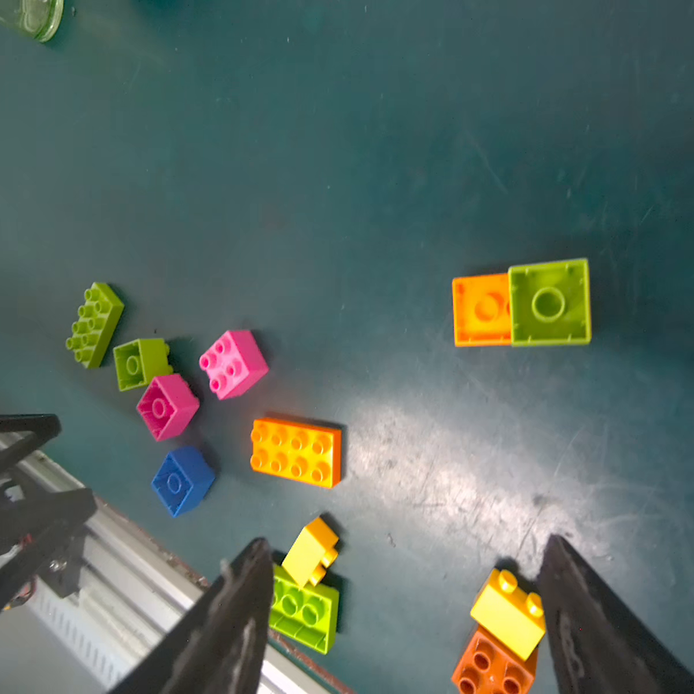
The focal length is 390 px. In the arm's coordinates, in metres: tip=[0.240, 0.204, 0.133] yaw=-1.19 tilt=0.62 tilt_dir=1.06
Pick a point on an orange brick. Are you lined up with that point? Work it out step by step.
Orange brick: at (297, 451)
Going straight down, the gripper lands at: (496, 443)
Gap right in the picture ~ -0.123 m
Gap up in the picture ~ -0.016 m
Picture right, in the arm's axes = (cos(yaw), sin(yaw)) = (cos(-1.19), sin(-1.19)) = (0.372, -0.928)
Picture up, in the arm's axes = (-sin(yaw), cos(yaw)) = (0.928, 0.372)
Move = gap right * picture right + gap up * picture up = -0.123 * (0.372, -0.928) + (-0.016) * (0.928, 0.372) = (-0.061, 0.108) m
Goal = tip + move = (0.240, 0.204) + (-0.061, 0.108) = (0.179, 0.312) m
Distance to move = sqrt((-0.061)**2 + 0.108**2) = 0.124 m
Lined up (within 0.02 m)? 0.124 >= 0.02, so no
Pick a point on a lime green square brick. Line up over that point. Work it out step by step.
Lime green square brick: at (143, 355)
Going straight down, the gripper lands at: (496, 443)
Gap right in the picture ~ -0.256 m
Gap up in the picture ~ 0.039 m
Picture right, in the arm's axes = (cos(yaw), sin(yaw)) = (cos(-1.19), sin(-1.19)) = (0.372, -0.928)
Picture up, in the arm's axes = (-sin(yaw), cos(yaw)) = (0.928, 0.372)
Move = gap right * picture right + gap up * picture up = -0.256 * (0.372, -0.928) + 0.039 * (0.928, 0.372) = (-0.059, 0.252) m
Goal = tip + move = (0.240, 0.204) + (-0.059, 0.252) = (0.181, 0.456) m
Distance to move = sqrt((-0.059)**2 + 0.252**2) = 0.259 m
Already lined up (within 0.02 m)? 0.259 >= 0.02, so no
